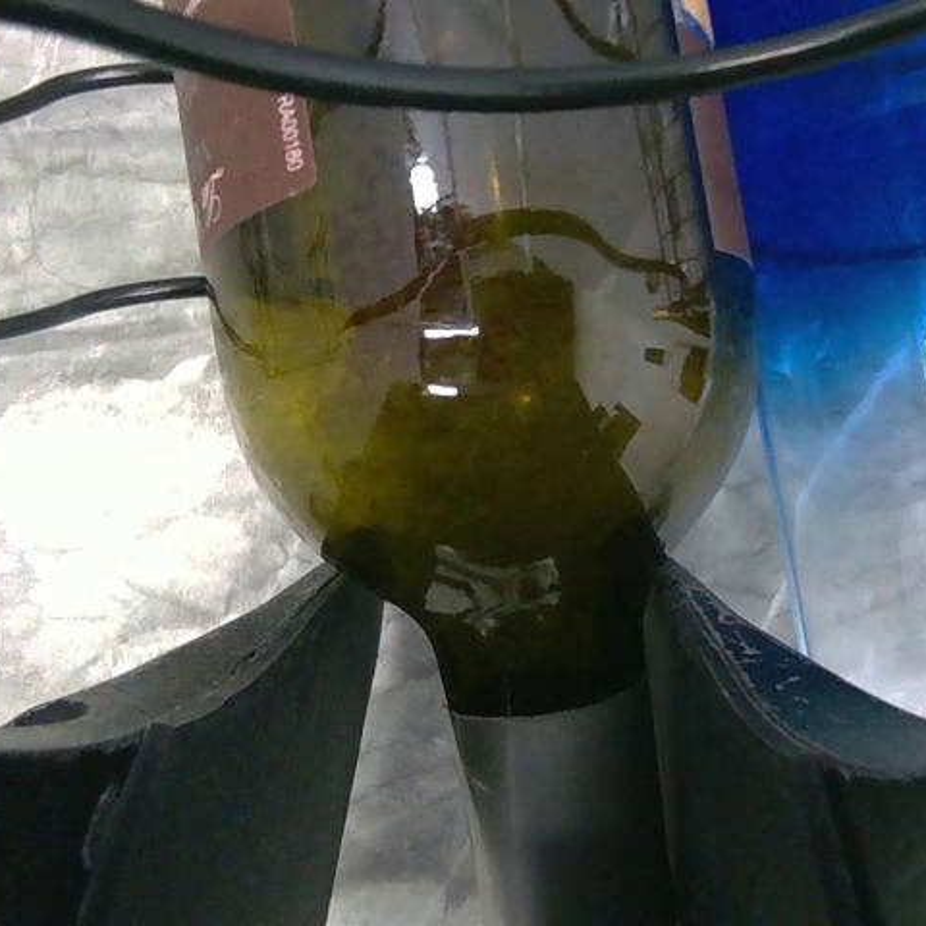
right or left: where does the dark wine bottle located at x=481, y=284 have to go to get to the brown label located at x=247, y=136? Left
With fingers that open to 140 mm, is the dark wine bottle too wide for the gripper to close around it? No
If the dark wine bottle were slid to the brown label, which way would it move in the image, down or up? Up
